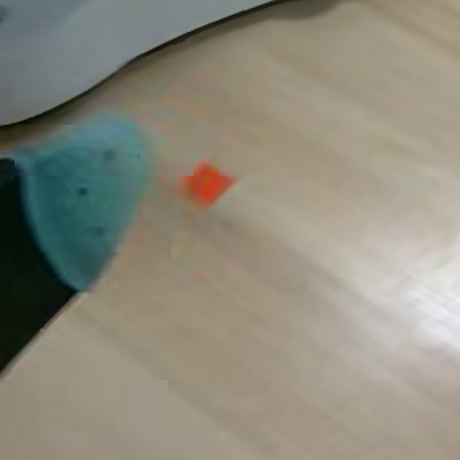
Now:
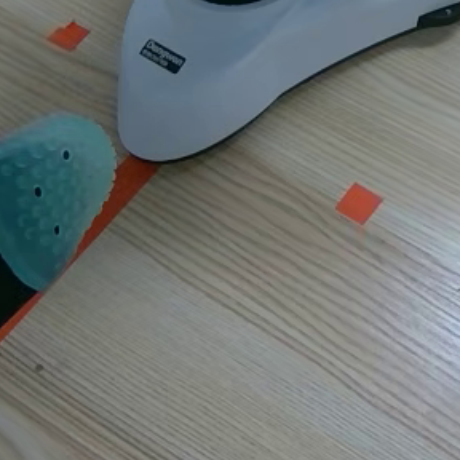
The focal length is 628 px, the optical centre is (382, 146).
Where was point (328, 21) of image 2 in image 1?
out of view
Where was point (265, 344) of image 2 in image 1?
[84, 337]
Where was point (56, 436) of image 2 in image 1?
out of view
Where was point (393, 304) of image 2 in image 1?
[235, 295]
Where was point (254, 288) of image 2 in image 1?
hidden
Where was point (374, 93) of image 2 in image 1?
[239, 65]
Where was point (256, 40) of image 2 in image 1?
out of view
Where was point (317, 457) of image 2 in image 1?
out of view
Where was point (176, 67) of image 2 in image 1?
out of view
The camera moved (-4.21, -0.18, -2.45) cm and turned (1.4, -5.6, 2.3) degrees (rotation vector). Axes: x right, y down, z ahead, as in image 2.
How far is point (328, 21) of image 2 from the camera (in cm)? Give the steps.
Match in image 1: out of view, so can't triangulate
Depth by eye: about 33.8 cm
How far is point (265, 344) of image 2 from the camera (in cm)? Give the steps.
Match in image 1: (84, 337)
Lens distortion: small
Corrected for the turn = (84, 337) rotated by (-1.4, 5.6, -2.3) degrees = (162, 356)
Parallax in x = 162 - 265 = -103 px
Pixels from centre = 162 - 382 = -220 px
Depth = (focal length * move right - pixels from centre * move ahead) / parallax = (628 * (-4.21) - (-220) * (-2.45)) / (-103) = (-2643.88 - 539) / (-103) = -3182.88 / (-103) = 30.9 cm
